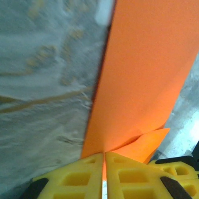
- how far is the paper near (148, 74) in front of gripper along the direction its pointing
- 0.8 in
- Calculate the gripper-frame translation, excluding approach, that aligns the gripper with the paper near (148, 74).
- right 1.0 in, then up 1.8 in
